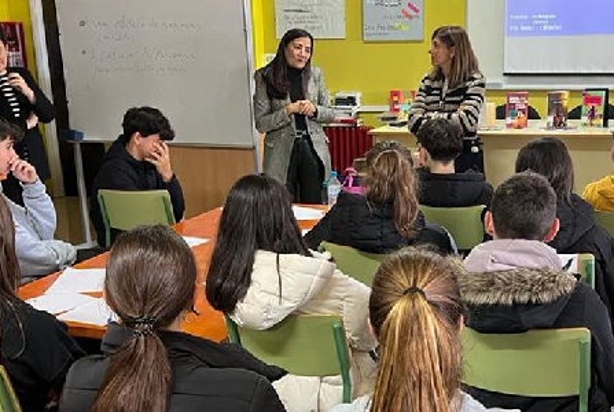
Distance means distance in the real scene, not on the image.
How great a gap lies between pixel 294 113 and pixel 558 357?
3.26 meters

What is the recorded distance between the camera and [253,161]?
6086 millimetres

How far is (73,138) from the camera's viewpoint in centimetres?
656

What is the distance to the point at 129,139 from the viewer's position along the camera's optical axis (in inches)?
161

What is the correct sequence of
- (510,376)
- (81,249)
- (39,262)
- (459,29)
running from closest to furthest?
1. (510,376)
2. (39,262)
3. (459,29)
4. (81,249)

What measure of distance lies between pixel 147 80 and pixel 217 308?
4.34 meters

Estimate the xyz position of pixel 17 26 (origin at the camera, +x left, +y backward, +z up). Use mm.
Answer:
(2607, -7278, 1611)

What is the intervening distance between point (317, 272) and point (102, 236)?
6.91 ft

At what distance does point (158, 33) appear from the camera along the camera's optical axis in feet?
20.4

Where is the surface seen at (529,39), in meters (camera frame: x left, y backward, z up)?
(-1.68, -6.07, 1.26)

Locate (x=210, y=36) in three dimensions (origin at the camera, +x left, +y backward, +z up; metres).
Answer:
(0.72, -6.02, 1.27)

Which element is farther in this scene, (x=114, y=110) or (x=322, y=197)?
(x=114, y=110)

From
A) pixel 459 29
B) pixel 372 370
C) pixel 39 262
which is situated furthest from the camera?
pixel 459 29

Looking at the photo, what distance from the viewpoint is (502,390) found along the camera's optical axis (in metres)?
2.00

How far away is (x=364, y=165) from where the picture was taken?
9.79 feet

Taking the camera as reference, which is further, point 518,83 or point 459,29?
point 518,83

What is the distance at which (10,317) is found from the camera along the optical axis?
202 centimetres

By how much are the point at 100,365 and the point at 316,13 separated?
5.35 m

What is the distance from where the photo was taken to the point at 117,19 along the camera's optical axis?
20.7 feet

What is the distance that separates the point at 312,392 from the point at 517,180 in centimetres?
87

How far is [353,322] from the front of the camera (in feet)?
7.79

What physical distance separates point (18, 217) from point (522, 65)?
4114 mm
